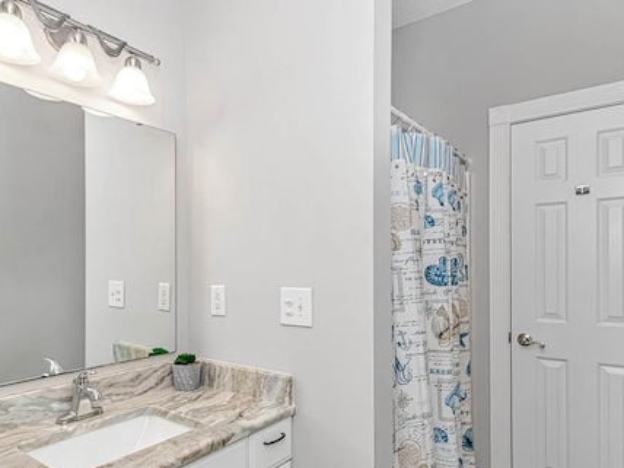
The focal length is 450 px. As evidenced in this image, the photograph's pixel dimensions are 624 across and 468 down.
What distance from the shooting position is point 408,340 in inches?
67.9

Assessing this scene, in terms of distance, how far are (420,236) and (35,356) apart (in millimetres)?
1503

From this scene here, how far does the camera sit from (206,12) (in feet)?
5.95

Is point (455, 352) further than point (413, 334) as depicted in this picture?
Yes

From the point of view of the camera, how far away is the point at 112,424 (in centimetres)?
132

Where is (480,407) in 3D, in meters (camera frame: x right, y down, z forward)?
(0.96, 1.00, 2.59)

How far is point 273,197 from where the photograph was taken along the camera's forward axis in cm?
160

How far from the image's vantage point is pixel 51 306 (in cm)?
138

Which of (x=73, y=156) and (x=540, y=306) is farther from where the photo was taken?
(x=540, y=306)

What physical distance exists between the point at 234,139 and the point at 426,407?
49.8 inches

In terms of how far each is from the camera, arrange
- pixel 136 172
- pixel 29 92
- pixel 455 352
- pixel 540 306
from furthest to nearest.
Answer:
pixel 540 306, pixel 455 352, pixel 136 172, pixel 29 92

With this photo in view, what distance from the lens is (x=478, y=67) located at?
9.00 feet

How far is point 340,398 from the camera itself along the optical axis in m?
1.42

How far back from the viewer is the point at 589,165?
2.40m

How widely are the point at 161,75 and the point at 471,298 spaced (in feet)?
6.66

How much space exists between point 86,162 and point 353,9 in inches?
39.9

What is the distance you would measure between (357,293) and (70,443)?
3.15 ft

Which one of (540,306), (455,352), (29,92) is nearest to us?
(29,92)

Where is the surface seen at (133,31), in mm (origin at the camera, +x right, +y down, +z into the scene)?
(-671, -750, 1661)

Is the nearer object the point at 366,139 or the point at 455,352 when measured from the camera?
the point at 366,139

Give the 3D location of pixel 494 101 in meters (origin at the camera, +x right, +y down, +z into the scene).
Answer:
(1.02, -0.74, 2.68)

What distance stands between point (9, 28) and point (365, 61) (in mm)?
1036

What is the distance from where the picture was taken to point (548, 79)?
2.54 metres
